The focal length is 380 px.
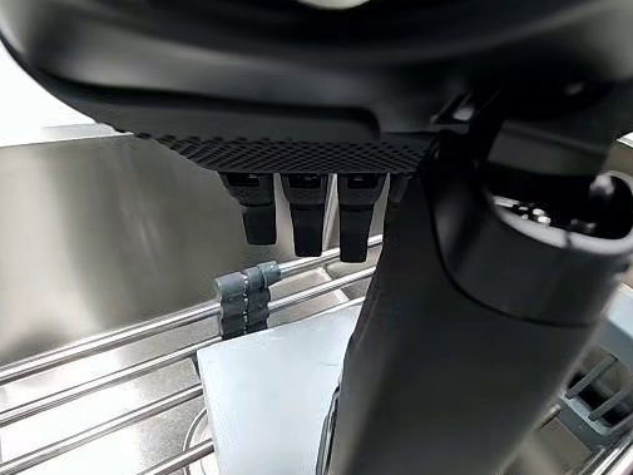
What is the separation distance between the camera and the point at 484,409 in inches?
2.55

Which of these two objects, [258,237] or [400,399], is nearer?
[400,399]

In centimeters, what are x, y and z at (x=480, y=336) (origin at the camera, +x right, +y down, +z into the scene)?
(2.6, 1.6, 5.9)

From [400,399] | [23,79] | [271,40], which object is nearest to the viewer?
[271,40]

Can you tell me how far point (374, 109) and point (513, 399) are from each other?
0.053 metres

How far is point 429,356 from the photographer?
65 mm

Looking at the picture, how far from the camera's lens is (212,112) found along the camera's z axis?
6.2 centimetres

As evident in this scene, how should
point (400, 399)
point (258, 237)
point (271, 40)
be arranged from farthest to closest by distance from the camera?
point (258, 237) > point (400, 399) > point (271, 40)

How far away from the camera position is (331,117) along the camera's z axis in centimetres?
6.1

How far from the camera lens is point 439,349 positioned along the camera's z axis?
0.207 feet

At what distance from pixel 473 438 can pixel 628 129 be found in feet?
0.189

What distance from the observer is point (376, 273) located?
0.243 feet

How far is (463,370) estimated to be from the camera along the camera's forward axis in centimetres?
6.3

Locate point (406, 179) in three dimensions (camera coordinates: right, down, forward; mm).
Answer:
(26, -16, 108)

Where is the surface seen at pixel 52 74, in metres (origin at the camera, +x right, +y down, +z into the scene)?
(-0.038, -0.024, 0.058)

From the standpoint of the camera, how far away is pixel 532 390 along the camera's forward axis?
0.200 ft

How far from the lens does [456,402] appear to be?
0.066m

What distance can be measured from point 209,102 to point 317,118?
1.7cm

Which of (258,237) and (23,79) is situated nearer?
(258,237)

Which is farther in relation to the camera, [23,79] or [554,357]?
[23,79]

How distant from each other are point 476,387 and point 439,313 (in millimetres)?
15

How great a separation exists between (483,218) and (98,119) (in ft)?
0.208

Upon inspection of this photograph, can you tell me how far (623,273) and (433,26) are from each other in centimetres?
4.4
